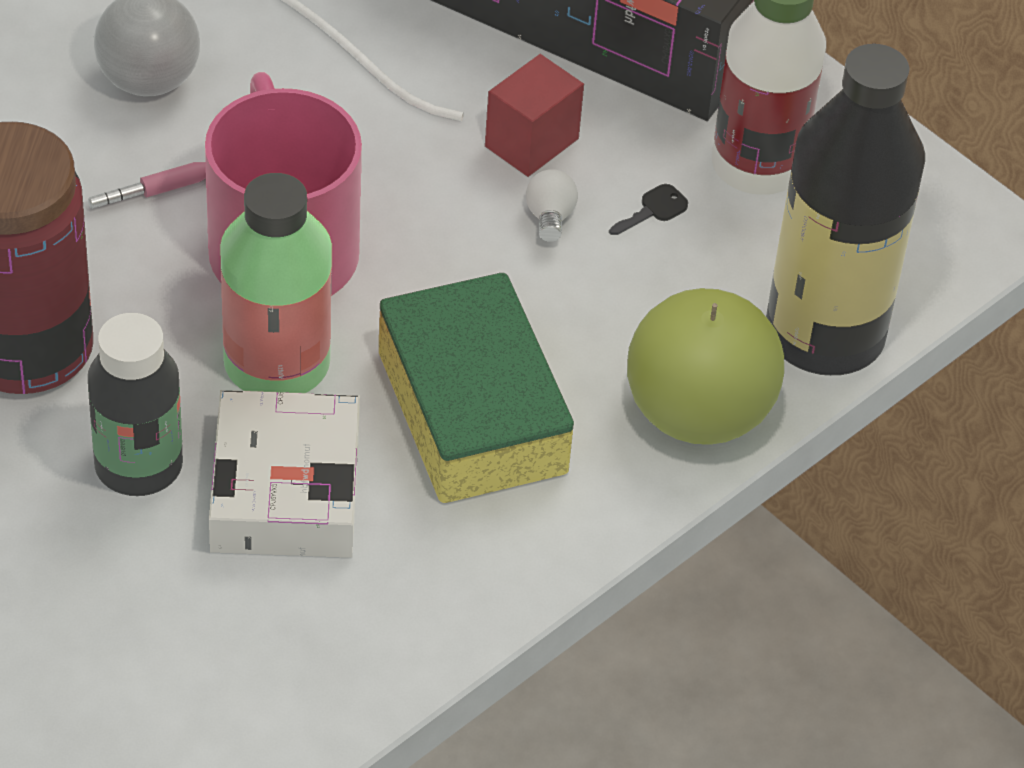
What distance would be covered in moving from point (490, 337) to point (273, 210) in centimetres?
13.3

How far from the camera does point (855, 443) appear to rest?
2.464 meters

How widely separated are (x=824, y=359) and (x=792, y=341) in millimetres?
19

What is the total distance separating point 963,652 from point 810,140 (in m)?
1.060

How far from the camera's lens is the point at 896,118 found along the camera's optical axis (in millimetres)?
1498

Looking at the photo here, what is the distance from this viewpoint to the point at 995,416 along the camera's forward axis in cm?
230.7

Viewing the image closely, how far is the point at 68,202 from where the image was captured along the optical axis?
4.903ft

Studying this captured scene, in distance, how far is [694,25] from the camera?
5.495ft

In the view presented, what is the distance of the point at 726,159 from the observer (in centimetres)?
168.1

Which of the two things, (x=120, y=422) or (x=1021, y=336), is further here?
(x=1021, y=336)

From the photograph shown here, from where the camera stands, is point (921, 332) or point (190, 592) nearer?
point (190, 592)

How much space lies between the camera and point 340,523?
1.501m

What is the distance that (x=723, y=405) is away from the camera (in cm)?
153.0

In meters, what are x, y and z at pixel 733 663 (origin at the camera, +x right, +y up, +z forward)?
(0.176, -0.222, 2.516)

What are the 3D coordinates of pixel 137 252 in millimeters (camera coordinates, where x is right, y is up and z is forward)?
(-193, 68, 1640)

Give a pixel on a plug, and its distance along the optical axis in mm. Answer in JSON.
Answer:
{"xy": [154, 184], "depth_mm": 1658}

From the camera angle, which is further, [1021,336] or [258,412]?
[1021,336]

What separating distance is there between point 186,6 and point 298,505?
0.375 metres
